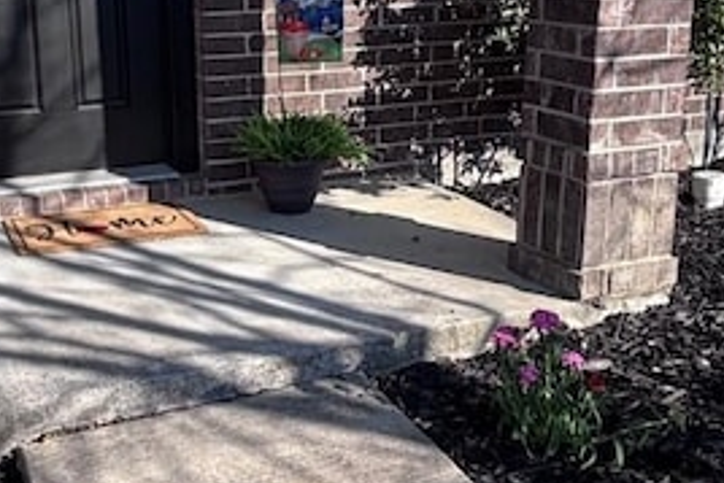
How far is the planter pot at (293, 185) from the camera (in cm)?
400.4
